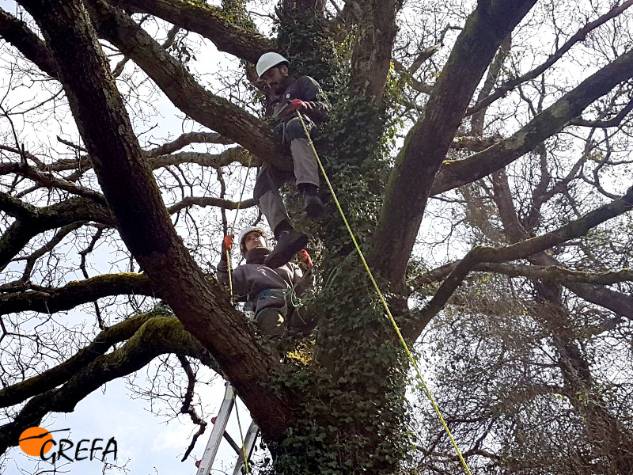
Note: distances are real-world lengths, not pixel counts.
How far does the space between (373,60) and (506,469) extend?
3.46m

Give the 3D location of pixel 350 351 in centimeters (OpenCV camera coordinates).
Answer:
(21, 72, 393)

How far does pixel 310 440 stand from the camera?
11.3 ft

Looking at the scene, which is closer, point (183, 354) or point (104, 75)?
point (104, 75)

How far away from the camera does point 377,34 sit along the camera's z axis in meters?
4.61

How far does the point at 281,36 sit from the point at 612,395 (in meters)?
4.35

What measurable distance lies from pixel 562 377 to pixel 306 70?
11.9 ft

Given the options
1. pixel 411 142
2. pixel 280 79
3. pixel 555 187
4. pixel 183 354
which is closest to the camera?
pixel 411 142

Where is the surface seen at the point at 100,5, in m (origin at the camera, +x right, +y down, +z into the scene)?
(-1.46, -1.56, 4.20)

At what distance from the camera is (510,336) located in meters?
5.95

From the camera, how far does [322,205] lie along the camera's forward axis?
459 centimetres

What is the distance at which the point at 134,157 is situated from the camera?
10.0 ft

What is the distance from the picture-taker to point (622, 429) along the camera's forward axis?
189 inches

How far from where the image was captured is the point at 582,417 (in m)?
5.04

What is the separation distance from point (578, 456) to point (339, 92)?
337 centimetres

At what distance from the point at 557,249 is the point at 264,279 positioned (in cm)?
411

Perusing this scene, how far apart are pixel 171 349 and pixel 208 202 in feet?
7.34

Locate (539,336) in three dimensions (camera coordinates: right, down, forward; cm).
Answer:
(215, 96, 602)

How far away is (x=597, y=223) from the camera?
3852 mm

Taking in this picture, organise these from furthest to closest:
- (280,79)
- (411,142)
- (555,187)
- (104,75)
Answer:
(555,187) → (280,79) → (411,142) → (104,75)

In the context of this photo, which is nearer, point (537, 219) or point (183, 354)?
point (183, 354)

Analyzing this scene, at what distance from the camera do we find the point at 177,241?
327 cm

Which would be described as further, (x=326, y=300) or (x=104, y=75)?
(x=326, y=300)
